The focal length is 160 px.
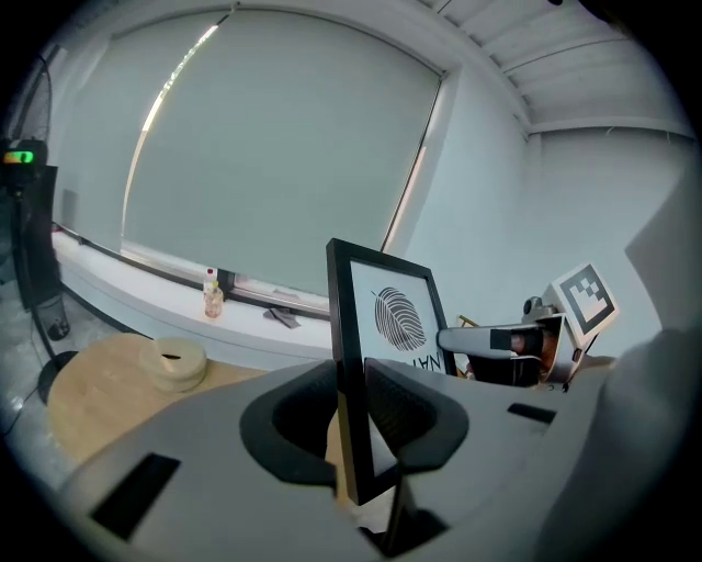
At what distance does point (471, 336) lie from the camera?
142 millimetres

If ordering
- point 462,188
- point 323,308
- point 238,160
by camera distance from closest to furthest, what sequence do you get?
point 238,160, point 462,188, point 323,308

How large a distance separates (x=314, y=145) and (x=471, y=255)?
1.349 m

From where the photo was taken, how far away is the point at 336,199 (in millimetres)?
978

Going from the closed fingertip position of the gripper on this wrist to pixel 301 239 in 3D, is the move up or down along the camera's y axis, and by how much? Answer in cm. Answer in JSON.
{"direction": "up", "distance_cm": 29.9}

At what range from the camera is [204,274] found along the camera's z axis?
3.471 ft

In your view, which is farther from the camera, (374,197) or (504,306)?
(504,306)

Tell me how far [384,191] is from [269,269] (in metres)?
0.925

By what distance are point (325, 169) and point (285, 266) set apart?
660 millimetres

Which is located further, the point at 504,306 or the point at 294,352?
the point at 504,306

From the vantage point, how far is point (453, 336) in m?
0.157

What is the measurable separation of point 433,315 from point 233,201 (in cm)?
115.4

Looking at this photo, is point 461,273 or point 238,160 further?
point 461,273

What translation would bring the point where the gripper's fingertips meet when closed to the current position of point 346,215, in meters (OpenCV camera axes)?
(-0.050, -0.459, 0.918)

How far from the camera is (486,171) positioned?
94.2 cm

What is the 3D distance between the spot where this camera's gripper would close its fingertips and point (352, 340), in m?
0.019

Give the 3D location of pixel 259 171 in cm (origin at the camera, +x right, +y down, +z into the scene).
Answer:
(-55.2, -63.4, 80.7)

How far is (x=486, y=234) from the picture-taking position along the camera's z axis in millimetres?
1116

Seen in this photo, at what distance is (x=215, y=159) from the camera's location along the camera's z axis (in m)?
0.700

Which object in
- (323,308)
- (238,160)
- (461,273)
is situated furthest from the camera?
(323,308)

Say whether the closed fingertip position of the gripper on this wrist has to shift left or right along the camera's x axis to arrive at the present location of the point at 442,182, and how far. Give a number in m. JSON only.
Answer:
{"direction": "right", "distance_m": 0.559}

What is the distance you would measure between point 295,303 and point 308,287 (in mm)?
302

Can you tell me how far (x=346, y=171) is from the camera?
0.933m

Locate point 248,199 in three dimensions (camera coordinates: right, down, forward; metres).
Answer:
(-0.624, -0.476, 0.844)

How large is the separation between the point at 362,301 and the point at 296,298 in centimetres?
140.1

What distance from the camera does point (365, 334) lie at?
13.6 cm

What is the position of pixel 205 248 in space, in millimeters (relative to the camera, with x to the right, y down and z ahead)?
(-943, -193, 853)
